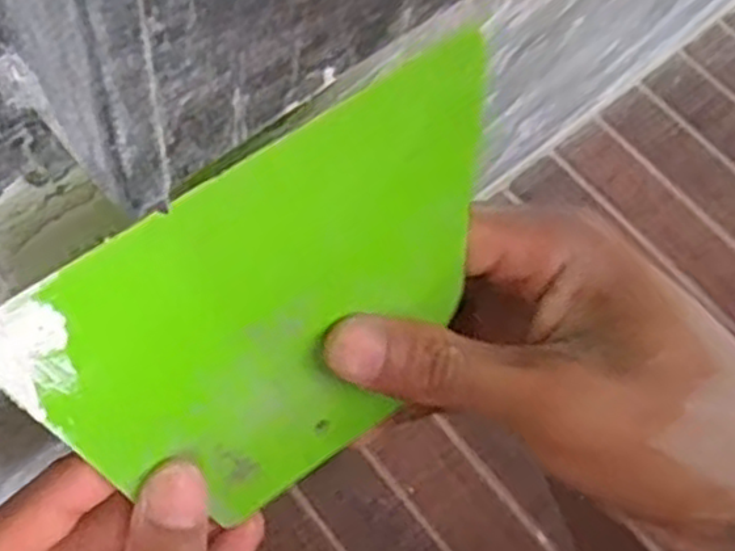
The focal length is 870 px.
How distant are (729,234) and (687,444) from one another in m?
0.339

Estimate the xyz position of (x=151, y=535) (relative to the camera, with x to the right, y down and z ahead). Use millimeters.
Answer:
(-49, 59, 196)

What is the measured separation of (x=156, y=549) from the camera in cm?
19.5

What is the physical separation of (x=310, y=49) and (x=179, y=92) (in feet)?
0.097

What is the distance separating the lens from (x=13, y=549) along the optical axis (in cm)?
18.5

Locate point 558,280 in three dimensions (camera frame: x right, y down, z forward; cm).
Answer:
(4.8, 0.1, 23.6)

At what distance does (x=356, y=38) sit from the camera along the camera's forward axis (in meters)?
0.157

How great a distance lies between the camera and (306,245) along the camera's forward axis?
192 mm

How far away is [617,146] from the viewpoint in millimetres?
535

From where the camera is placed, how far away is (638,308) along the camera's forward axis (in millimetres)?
230

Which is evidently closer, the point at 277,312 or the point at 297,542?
the point at 277,312

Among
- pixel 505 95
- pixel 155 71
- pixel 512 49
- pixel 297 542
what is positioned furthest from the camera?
pixel 297 542

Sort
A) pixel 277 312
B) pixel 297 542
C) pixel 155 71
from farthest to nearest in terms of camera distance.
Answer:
pixel 297 542
pixel 277 312
pixel 155 71

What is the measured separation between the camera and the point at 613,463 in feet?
0.716

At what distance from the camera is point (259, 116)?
0.504ft

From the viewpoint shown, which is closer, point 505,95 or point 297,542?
point 505,95

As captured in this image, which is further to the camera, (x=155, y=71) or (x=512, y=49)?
(x=512, y=49)

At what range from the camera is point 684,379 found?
220 millimetres

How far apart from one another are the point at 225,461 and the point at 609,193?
1.181 feet

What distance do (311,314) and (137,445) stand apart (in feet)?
0.165

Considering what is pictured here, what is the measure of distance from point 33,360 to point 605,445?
133 millimetres

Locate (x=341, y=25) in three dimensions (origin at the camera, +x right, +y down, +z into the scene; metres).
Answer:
(-0.005, -0.044, 0.151)

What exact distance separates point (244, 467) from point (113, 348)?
6.5cm
